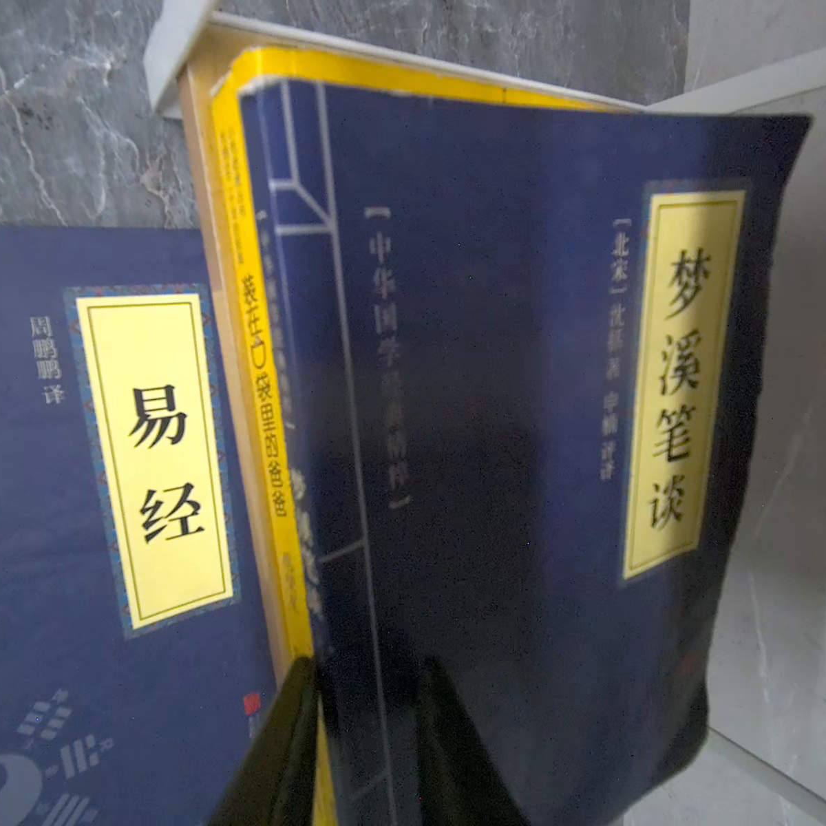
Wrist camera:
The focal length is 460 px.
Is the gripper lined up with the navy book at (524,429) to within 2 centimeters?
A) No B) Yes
A
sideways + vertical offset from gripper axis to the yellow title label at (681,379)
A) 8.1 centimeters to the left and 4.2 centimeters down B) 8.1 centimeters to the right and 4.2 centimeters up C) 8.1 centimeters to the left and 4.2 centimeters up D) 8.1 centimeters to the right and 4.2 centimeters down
B
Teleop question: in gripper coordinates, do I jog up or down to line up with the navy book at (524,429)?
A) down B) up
B
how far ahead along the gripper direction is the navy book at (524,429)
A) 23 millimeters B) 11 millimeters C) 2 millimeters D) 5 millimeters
A
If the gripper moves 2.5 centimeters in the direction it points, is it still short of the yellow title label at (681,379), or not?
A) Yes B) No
A
